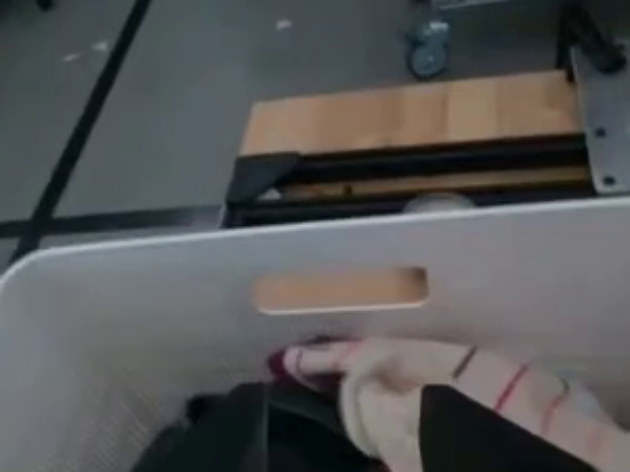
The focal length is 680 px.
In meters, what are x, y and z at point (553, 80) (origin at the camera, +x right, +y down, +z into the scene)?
(0.209, -0.135, 0.618)

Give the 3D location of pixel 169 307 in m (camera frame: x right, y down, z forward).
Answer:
(-0.066, 0.032, 0.304)

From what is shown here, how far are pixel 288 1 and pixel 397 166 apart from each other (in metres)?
1.932

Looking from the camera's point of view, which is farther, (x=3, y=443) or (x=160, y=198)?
(x=160, y=198)

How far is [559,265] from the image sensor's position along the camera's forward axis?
0.878ft

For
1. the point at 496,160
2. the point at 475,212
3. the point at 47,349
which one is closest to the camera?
the point at 475,212

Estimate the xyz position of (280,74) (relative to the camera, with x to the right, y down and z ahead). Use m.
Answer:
(-0.106, -0.477, 2.074)

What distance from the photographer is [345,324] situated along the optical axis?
0.991 ft

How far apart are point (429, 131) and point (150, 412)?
1.185ft

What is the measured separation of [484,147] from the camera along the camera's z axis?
1.858ft

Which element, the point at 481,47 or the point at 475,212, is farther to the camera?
the point at 481,47

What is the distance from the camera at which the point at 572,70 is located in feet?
2.020

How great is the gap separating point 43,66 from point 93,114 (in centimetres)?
45.0

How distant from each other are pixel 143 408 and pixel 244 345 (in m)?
0.084

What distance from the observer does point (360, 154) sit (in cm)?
58.9

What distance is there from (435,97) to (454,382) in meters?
0.390

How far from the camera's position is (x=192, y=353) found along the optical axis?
1.069 feet

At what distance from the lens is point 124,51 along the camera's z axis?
237.5 centimetres

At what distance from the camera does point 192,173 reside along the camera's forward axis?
186.0cm

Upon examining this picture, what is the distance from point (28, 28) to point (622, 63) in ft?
8.454

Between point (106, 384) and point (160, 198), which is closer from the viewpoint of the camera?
point (106, 384)

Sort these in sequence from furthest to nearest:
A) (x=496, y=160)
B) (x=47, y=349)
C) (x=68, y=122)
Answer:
(x=68, y=122), (x=496, y=160), (x=47, y=349)

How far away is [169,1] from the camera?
254.7 centimetres
